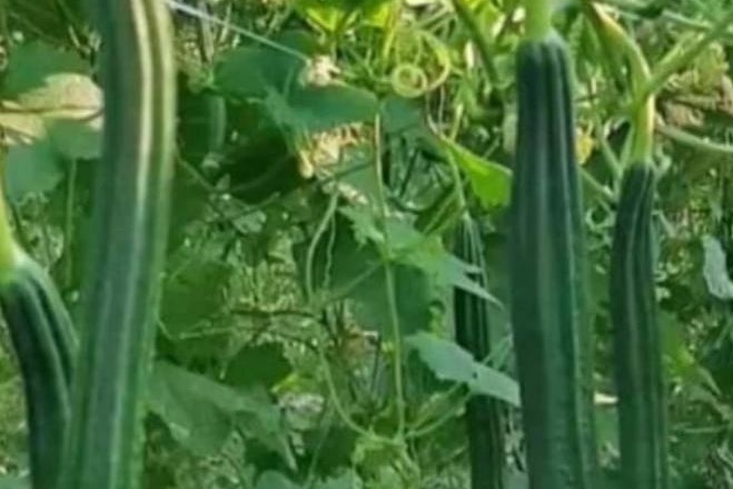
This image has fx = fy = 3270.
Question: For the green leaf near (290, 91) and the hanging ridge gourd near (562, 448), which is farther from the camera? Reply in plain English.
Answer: The green leaf, I'd say.

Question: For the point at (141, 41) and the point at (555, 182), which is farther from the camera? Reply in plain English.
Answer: The point at (555, 182), I'd say.

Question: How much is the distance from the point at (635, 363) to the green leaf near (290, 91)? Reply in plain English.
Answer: 0.47 metres or so.

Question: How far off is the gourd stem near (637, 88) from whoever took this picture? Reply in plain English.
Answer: 1.84 metres from the camera.

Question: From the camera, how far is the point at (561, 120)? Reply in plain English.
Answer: Around 1.62 metres.

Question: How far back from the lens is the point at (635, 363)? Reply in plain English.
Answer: I'd say 1.78 metres.

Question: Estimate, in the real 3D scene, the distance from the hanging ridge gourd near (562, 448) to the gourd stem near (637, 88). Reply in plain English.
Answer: It's about 0.30 metres.

